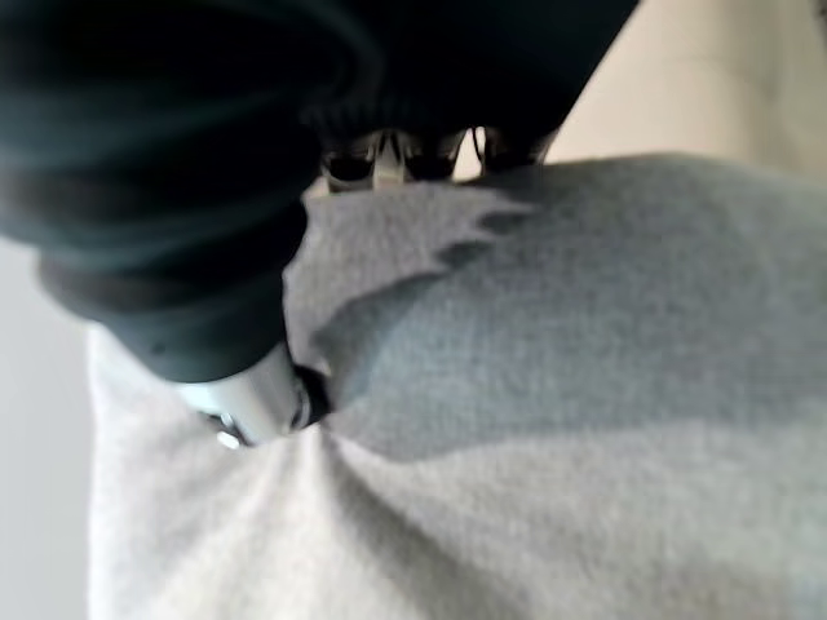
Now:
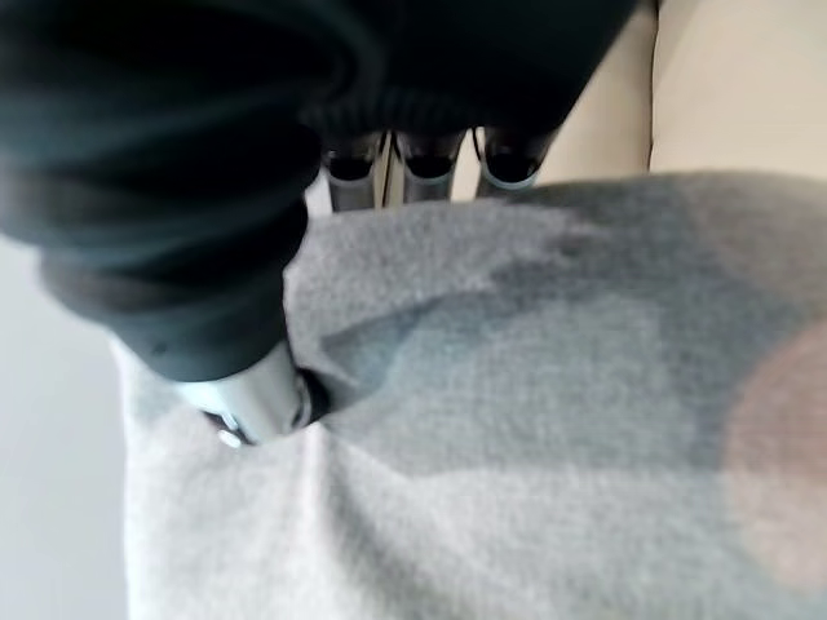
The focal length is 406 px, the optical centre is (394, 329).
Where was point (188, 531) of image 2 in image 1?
[191, 487]
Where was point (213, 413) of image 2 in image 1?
on the gripper
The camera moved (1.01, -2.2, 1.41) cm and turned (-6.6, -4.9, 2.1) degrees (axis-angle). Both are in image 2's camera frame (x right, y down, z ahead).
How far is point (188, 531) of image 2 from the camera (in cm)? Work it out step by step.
Same point in image 1: (191, 487)
Lens distortion: small
Without the rotation = (191, 487) rotated by (6.6, 4.9, -2.1) degrees = (244, 437)
Shift in y = 437 - 531 = -94 px
Pixels from centre = 437 - 329 = 108 px
Depth = (focal length * move down - pixels from centre * move ahead) / shift = (406 * (-2.2) - 108 * 1.41) / (-94) = (-893.2 - 152.28) / (-94) = -1045.48 / (-94) = 11.1 cm
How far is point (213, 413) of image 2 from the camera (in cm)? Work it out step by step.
Same point in image 1: it moves with the camera, so can't triangulate
Depth: about 8.4 cm
